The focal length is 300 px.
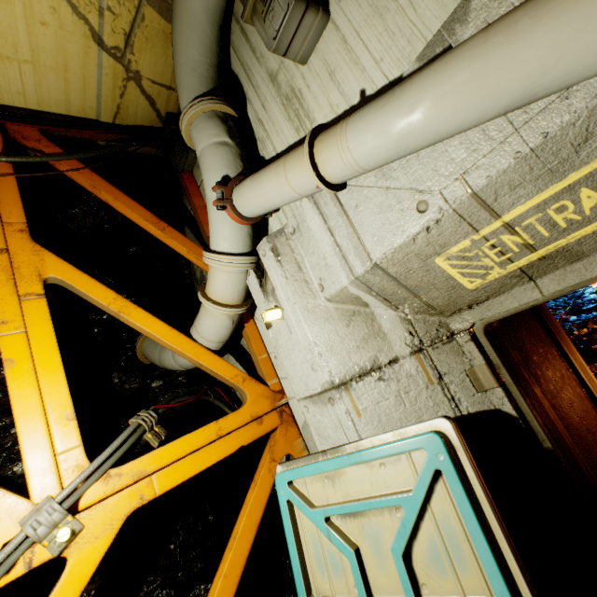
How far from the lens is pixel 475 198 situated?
5.49ft

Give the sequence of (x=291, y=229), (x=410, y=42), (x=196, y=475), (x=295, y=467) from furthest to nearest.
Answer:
(x=196, y=475) > (x=291, y=229) > (x=295, y=467) > (x=410, y=42)

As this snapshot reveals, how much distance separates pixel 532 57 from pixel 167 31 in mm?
4354

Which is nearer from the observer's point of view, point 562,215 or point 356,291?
point 562,215

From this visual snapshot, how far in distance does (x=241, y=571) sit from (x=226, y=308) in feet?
8.50

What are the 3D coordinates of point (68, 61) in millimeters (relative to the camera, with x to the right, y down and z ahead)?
(-2756, -2846, 3578)

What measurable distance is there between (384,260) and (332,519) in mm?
2001

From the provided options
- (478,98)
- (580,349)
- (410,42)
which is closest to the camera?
(478,98)

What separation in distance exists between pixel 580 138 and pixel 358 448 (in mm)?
2260

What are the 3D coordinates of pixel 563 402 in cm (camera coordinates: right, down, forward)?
(239, 94, 269)

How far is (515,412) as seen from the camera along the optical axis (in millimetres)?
2184

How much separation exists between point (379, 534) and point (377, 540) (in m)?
0.04

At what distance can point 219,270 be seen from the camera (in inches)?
126

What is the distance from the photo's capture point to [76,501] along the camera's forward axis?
2.53m

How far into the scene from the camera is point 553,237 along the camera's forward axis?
171cm

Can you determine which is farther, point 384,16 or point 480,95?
point 384,16

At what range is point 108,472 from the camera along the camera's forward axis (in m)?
2.71

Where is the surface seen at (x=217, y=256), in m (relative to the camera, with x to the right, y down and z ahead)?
(-0.84, -0.43, 3.10)

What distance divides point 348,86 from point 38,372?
3719mm

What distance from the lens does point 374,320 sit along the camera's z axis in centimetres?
258

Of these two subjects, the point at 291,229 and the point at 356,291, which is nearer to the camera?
the point at 356,291

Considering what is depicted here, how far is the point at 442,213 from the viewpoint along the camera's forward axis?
179 cm

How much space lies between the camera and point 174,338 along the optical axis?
11.6 feet
